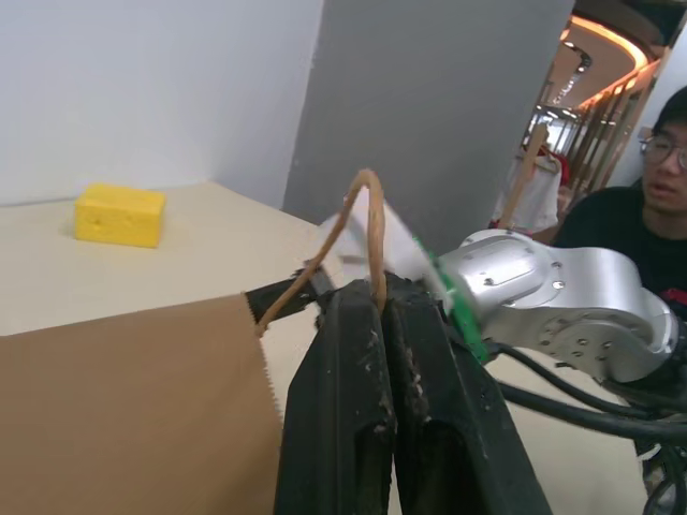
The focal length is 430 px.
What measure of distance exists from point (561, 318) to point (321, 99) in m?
0.86

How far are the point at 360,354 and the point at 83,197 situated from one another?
53.5cm

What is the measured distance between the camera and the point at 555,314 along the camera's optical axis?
221mm

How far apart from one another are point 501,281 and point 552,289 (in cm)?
3.0

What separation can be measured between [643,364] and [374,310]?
0.760ft

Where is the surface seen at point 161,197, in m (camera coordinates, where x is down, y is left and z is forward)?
(-0.081, 0.243, 0.560)

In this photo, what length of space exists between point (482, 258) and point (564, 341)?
0.217 feet

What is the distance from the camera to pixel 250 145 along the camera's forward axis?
0.88 m

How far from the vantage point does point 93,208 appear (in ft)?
1.60

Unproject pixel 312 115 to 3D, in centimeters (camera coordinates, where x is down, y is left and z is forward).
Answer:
(-33.4, 7.3, 98.0)

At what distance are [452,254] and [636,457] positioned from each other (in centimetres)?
31.8

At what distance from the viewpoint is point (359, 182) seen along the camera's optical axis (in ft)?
0.35

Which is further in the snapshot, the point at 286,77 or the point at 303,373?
the point at 286,77

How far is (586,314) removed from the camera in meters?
0.22

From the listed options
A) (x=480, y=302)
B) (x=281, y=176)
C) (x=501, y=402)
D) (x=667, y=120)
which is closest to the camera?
(x=501, y=402)

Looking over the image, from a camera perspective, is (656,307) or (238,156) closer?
(656,307)

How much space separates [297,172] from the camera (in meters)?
1.03

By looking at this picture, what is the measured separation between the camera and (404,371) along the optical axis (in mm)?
64

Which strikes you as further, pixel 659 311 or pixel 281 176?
pixel 281 176

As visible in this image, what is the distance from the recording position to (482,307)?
0.708ft

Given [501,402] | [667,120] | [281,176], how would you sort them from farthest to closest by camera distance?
[281,176]
[667,120]
[501,402]

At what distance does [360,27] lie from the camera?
905 millimetres

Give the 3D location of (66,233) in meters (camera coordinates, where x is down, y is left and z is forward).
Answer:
(-0.031, 0.336, 0.505)
